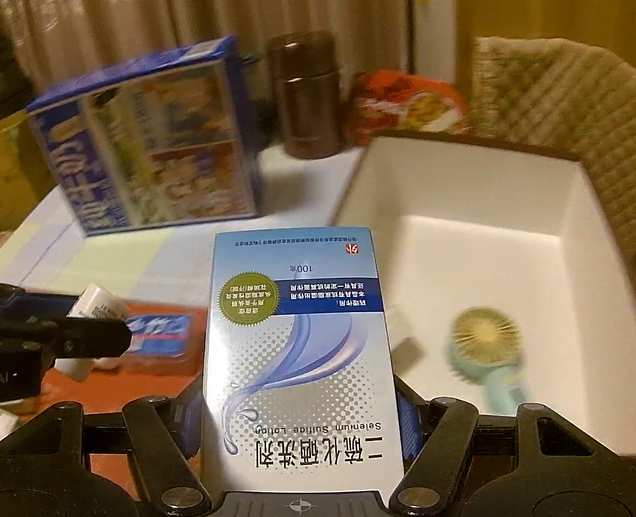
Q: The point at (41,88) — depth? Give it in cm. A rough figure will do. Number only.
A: 155
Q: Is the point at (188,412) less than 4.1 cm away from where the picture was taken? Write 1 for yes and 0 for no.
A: 0
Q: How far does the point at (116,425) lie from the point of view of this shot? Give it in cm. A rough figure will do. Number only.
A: 8
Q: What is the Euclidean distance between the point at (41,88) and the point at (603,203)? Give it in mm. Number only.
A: 2212
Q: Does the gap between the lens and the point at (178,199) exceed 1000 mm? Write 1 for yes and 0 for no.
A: 0
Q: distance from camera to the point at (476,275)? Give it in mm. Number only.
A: 409
